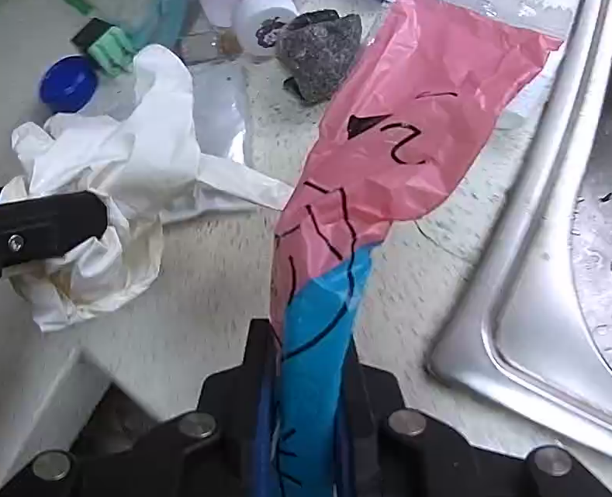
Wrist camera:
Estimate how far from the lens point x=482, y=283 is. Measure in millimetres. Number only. 201
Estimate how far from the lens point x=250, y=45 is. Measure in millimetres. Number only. 250
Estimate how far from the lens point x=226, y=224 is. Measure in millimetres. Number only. 237
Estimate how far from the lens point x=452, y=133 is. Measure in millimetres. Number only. 95
